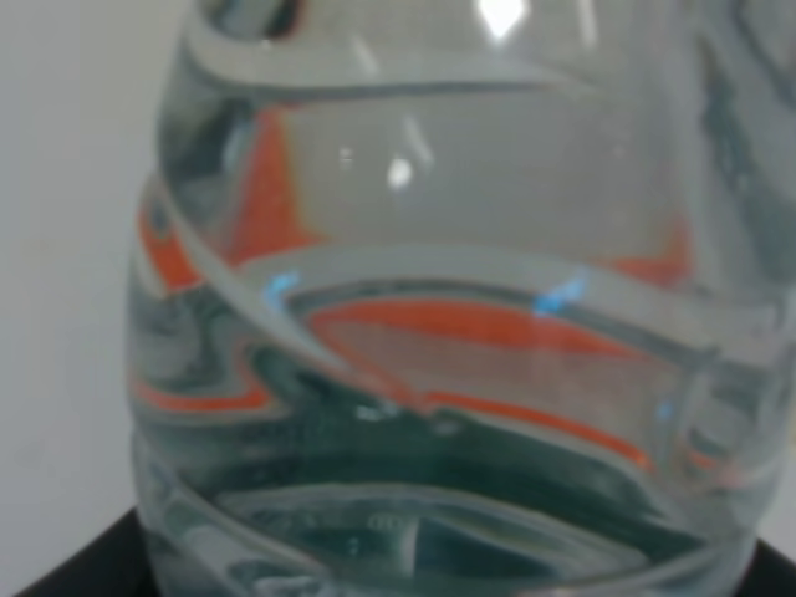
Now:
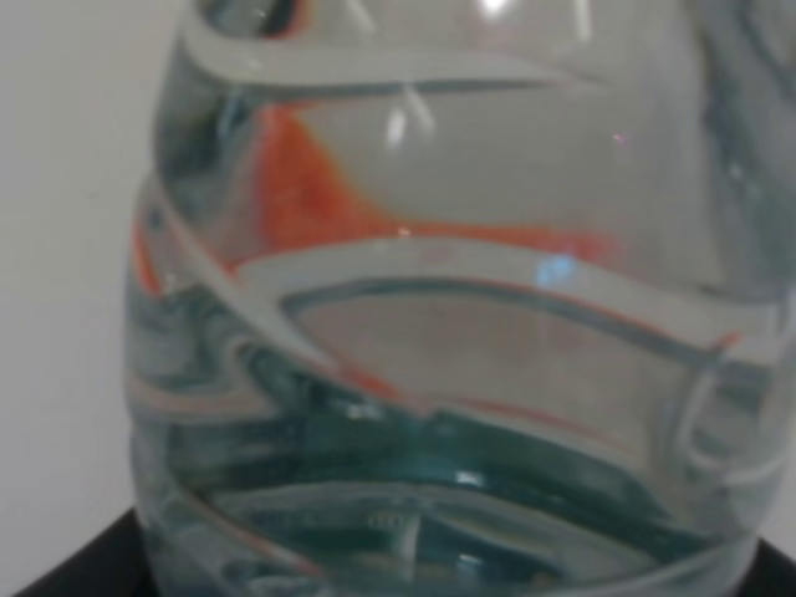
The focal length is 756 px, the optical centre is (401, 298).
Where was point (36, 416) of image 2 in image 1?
[9, 477]
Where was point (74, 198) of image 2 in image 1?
[25, 252]
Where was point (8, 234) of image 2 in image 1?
out of view
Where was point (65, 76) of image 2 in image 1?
[5, 119]
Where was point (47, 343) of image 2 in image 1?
[13, 405]
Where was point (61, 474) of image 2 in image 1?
[37, 532]
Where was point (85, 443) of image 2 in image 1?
[56, 501]
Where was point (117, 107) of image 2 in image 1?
[59, 151]
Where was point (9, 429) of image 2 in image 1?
out of view
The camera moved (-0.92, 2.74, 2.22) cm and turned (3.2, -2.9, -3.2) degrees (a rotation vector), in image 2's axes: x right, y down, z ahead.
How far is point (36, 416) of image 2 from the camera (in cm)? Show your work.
Same point in image 1: (9, 477)
Lens distortion: small
With the camera's turn undone = (9, 477) rotated by (-3.2, 2.9, 3.2) degrees = (41, 496)
Shift in y = 496 - 416 = 80 px
Pixels from centre = 496 - 298 = 198 px
Depth = (focal length * move down - pixels from centre * move ahead) / shift = (756 * 2.74 - 198 * 2.22) / 80 = (2071.44 - 439.56) / 80 = 1631.88 / 80 = 20.4 cm
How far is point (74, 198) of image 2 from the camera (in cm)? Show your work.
Same point in image 1: (25, 252)
Lens distortion: small
With the camera's turn undone = (25, 252) rotated by (-3.2, 2.9, 3.2) degrees = (74, 276)
Shift in y = 276 - 198 = 78 px
Pixels from centre = 276 - 298 = -22 px
Depth = (focal length * move down - pixels from centre * move ahead) / shift = (756 * 2.74 - (-22) * 2.22) / 78 = (2071.44 - (-48.84)) / 78 = 2120.28 / 78 = 27.2 cm
